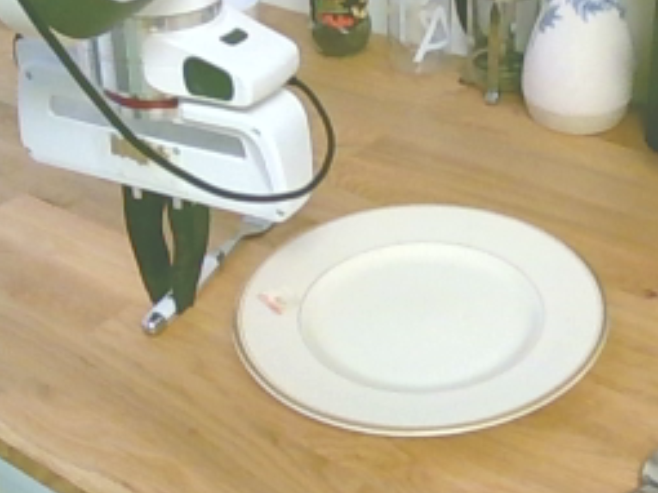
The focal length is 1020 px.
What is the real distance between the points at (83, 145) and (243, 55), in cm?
14.0
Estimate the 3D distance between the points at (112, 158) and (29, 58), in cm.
7.8
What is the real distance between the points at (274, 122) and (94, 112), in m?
0.129
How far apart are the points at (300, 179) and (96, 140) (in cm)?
13.7
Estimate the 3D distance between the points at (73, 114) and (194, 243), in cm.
11.1
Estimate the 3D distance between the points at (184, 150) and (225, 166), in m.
0.029
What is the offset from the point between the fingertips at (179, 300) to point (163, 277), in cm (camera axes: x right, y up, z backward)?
-0.6, 1.6, 1.8
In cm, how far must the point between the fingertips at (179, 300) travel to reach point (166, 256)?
3.7
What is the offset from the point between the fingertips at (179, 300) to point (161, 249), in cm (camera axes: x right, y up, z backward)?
-0.5, 3.4, 3.0
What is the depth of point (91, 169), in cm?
66.3
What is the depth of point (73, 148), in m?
0.659
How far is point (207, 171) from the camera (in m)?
0.630
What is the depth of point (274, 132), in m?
0.596
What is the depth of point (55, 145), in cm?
66.4
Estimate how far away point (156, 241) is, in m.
0.686
